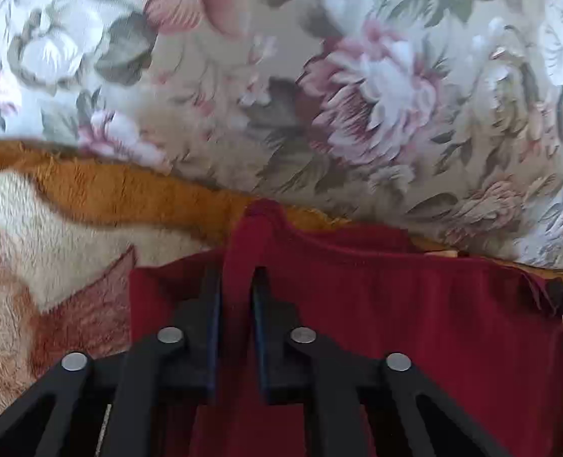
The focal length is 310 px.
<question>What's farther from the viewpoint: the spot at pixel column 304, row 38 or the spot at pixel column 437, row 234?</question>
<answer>The spot at pixel column 437, row 234</answer>
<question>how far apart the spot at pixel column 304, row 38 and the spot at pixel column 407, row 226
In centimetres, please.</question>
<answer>15.9 cm</answer>
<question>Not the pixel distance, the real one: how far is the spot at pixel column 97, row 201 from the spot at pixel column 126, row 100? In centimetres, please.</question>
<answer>6.0 cm</answer>
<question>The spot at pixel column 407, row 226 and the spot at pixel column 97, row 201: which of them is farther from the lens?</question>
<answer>The spot at pixel column 407, row 226</answer>
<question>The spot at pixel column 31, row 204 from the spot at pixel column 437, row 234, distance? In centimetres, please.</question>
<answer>29.1 cm</answer>
